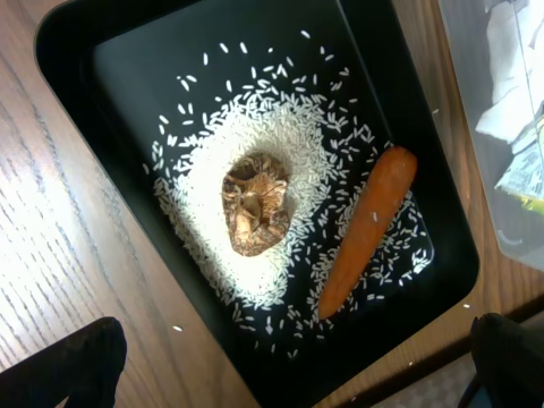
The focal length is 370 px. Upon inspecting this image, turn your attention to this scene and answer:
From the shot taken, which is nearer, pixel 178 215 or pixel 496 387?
pixel 496 387

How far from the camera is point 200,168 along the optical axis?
239 mm

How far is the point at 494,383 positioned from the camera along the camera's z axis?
3.25 inches

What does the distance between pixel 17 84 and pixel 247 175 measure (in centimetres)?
13.4

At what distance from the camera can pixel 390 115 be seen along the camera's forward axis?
0.850 feet

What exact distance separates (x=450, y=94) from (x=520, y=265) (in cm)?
18.1

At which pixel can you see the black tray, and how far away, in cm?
[83,23], 19.1 cm

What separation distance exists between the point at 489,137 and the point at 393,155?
0.094 meters

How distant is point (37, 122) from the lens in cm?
21.5

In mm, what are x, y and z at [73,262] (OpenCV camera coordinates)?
(-122, 36, 235)

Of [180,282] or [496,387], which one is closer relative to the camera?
[496,387]

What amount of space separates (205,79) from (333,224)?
0.132 meters

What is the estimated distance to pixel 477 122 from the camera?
27.9 centimetres

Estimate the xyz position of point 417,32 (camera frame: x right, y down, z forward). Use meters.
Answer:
(0.106, -0.126, 0.261)

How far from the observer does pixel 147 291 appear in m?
0.249

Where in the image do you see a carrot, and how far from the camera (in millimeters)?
(365,231), 251 millimeters

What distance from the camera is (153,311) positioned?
0.827 feet

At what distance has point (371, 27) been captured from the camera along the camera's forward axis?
9.20 inches
